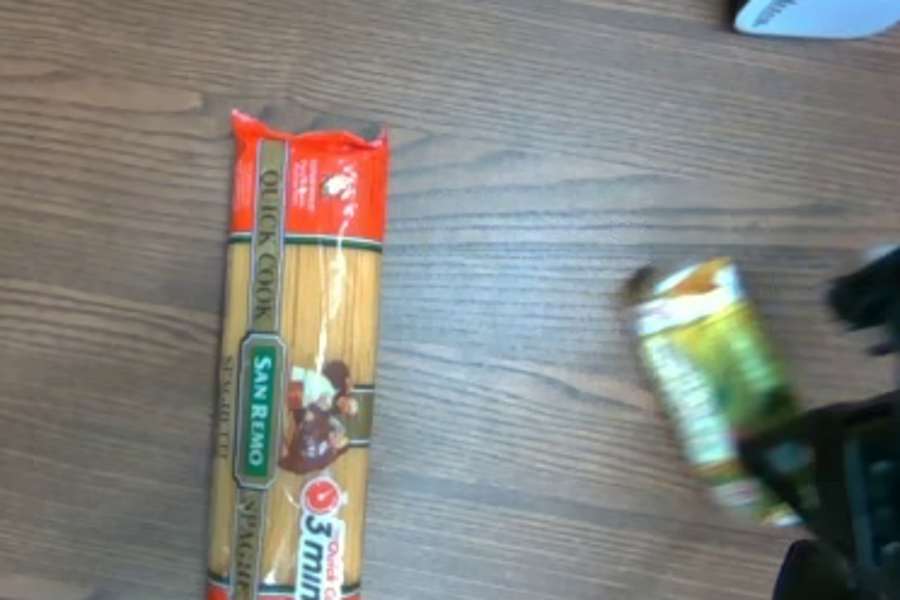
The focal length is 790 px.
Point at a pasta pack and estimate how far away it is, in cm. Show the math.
Position in the image: (308, 204)
Edge pixels: (218, 409), (370, 417)
Apparent size = sqrt((370 - 218)^2 + (417 - 409)^2) = 152 px
Real size: about 8.1 cm
Depth = focal length * real size / apparent size = 790 * 8.1 / 152 = 42.1 cm
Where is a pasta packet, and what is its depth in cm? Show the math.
Position in the image: (707, 352)
Edge pixels: (671, 419), (783, 368)
Apparent size = sqrt((783 - 671)^2 + (419 - 368)^2) = 123 px
Real size: about 6.3 cm
Depth = focal length * real size / apparent size = 790 * 6.3 / 123 = 40.5 cm
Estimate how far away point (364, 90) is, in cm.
44.9
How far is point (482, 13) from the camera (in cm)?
45.3
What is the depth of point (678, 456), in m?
0.44
